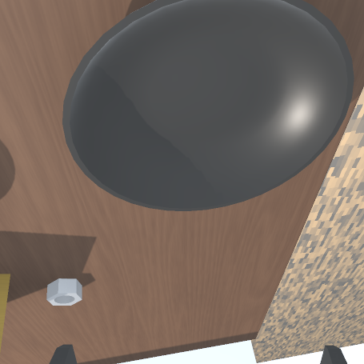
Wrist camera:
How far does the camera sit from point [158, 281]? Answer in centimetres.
roughly 38.0 centimetres
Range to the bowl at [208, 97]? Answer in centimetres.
roughly 20.8 centimetres
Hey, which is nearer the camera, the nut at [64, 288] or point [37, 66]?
point [37, 66]
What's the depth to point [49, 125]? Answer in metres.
roughly 0.213 metres
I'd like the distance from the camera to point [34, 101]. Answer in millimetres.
roughly 199 millimetres
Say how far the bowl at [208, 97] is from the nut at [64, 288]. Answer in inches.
roughly 8.7 inches
